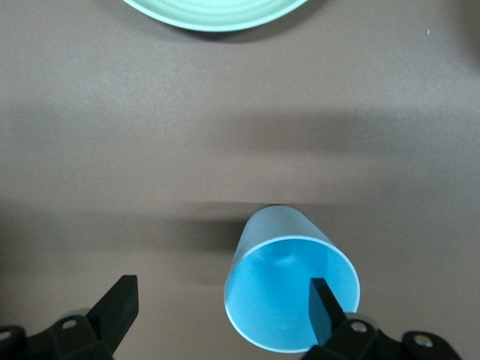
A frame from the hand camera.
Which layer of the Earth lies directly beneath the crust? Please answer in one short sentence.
The mantle lies directly beneath the crust.
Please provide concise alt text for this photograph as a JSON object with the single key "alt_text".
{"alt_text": "A light blue cup near black gripper fingers on a greyish surface, with a mint green dish partly visible at the top."}
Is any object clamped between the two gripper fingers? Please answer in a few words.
No, nothing is clamped between them.
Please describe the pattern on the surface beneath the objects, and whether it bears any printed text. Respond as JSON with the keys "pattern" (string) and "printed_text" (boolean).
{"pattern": "plain, with soft shadows", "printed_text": false}
Left/right offset of the green plate near <218, 11> with respect to the end effector? In cm, please. Digits only. Use signs: + is right.
-0.6
